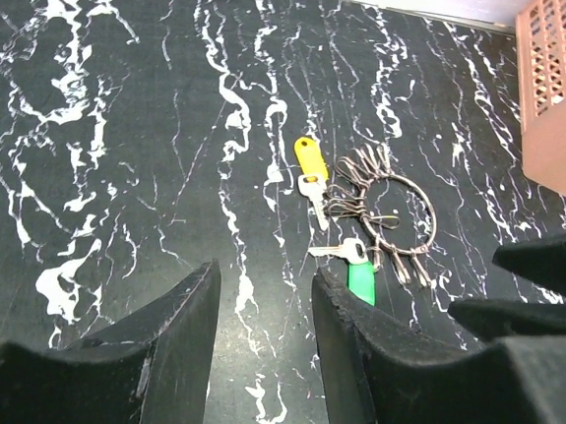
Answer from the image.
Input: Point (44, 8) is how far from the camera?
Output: Maybe 13.0in.
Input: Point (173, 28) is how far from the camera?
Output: Maybe 14.6in.
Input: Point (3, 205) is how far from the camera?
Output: Maybe 10.0in.
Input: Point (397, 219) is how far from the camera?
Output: Maybe 14.3in.
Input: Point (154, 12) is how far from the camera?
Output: Maybe 14.6in.
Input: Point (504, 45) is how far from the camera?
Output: Maybe 22.3in.
